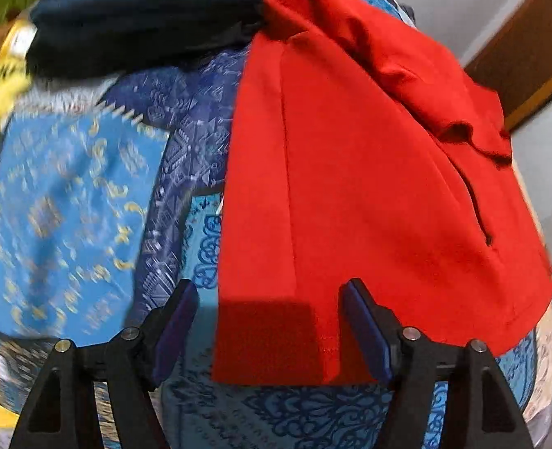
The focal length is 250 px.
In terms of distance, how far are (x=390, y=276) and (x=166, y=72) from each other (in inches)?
10.83

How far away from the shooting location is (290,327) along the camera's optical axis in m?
0.110

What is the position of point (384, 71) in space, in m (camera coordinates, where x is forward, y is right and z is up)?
(0.172, 0.094, 0.130)

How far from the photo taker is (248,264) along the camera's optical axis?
12.3 centimetres

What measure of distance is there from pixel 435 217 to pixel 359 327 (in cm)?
8.0

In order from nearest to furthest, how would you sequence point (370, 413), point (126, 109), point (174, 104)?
point (370, 413)
point (126, 109)
point (174, 104)

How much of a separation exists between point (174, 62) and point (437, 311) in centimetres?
32.2

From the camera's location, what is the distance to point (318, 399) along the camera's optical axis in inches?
4.44

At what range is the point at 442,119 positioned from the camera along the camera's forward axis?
17.1 cm

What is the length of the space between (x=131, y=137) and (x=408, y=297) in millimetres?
237

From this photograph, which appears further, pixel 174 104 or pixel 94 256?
pixel 174 104

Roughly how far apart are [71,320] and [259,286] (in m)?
0.152

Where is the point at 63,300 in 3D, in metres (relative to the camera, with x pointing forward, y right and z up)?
(0.132, -0.161, -0.059)

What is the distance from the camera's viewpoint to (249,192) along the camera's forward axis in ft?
0.452

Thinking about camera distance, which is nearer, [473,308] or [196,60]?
[473,308]

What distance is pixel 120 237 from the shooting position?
6.48 inches

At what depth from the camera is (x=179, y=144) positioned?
0.180m

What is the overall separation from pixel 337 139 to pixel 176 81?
18.5cm

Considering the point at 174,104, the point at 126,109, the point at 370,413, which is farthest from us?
the point at 174,104

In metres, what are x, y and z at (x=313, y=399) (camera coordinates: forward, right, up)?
(0.113, 0.021, -0.097)

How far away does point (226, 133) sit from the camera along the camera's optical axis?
7.33 inches

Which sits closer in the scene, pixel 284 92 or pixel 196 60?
pixel 284 92

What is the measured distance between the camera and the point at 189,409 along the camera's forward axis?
0.115m
